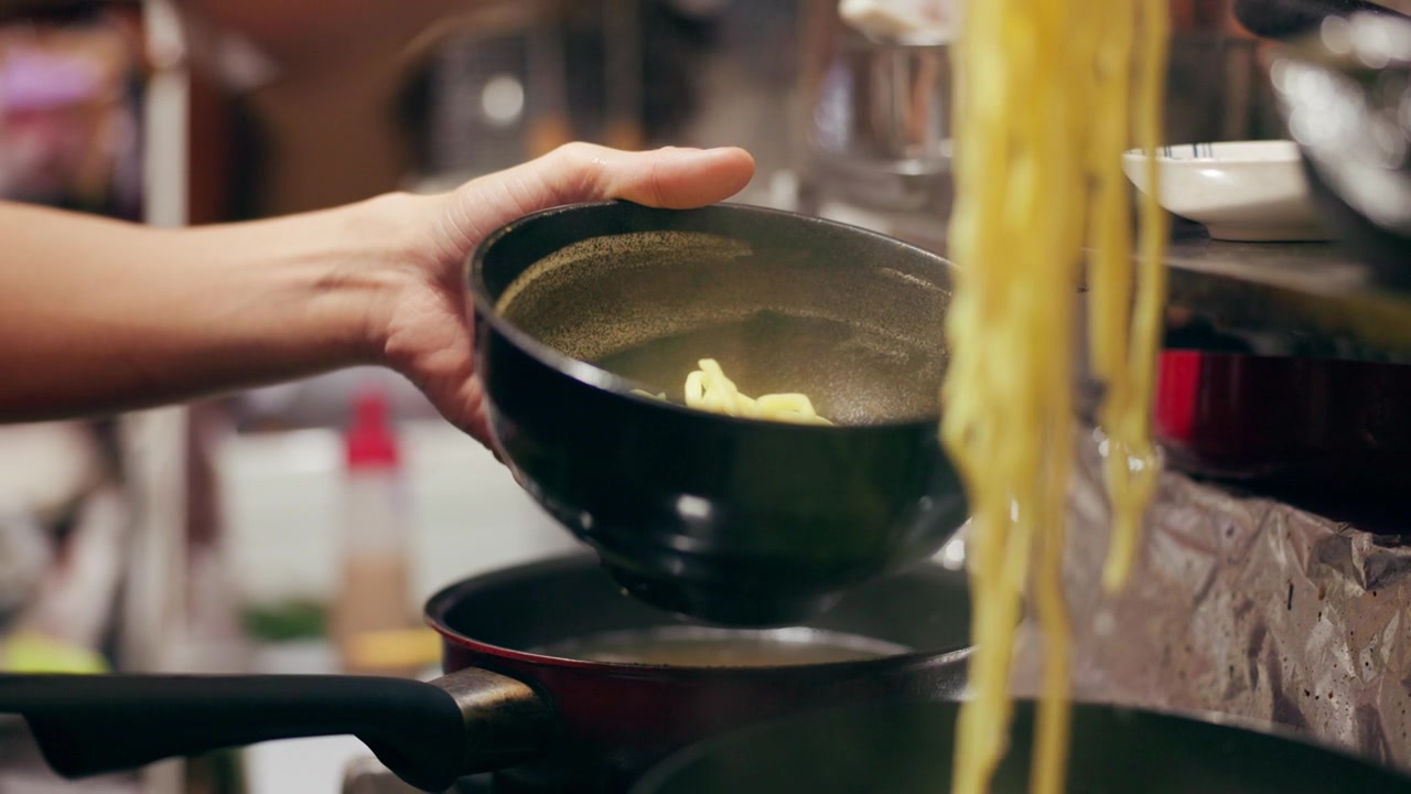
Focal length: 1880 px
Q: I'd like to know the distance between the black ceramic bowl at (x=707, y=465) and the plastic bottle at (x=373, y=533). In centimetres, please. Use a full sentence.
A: From the black ceramic bowl at (x=707, y=465) to the plastic bottle at (x=373, y=533) it is 80.5 cm.
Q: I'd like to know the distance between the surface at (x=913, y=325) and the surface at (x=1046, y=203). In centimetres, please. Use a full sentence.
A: From the surface at (x=913, y=325) to the surface at (x=1046, y=203) it is 12.9 cm.
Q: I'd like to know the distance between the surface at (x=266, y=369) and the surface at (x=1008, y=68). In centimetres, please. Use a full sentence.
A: From the surface at (x=266, y=369) to the surface at (x=1008, y=68) it is 44.9 cm.
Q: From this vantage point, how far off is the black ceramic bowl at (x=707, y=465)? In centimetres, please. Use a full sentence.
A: The camera sees the black ceramic bowl at (x=707, y=465) at a depth of 53.8 cm.
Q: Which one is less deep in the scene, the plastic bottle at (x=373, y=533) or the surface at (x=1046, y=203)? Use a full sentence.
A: Measured from the camera, the closer of the plastic bottle at (x=373, y=533) and the surface at (x=1046, y=203) is the surface at (x=1046, y=203).
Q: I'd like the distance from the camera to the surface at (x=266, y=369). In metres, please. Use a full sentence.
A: The surface at (x=266, y=369) appears at a camera distance of 0.856 m.
